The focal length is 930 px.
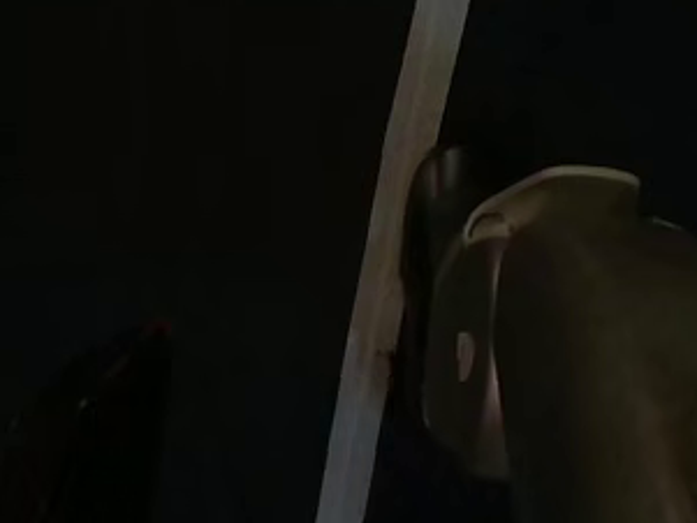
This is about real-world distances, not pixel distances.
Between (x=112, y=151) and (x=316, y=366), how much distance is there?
201mm

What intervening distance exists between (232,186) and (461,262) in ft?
1.044

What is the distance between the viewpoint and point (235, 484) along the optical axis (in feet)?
2.194

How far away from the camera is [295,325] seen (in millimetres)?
646

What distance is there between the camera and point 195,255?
0.628m

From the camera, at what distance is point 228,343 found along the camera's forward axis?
0.644m

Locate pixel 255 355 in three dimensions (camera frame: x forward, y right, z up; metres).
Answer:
(0.648, -0.063, -0.065)

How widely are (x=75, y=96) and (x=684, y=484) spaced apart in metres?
0.541

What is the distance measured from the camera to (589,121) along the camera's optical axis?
24.24 inches

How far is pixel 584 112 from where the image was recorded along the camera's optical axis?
614 mm

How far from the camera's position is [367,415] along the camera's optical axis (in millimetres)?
655

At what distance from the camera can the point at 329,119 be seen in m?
0.617

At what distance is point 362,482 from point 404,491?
0.034 metres

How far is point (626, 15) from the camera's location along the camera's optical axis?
1.977ft

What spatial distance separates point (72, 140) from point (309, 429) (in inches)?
10.07

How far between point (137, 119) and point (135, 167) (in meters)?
0.032

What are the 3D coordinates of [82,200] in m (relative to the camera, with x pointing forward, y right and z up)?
(0.614, -0.173, 0.040)

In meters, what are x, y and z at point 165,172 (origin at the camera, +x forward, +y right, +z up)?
(0.614, -0.119, 0.058)
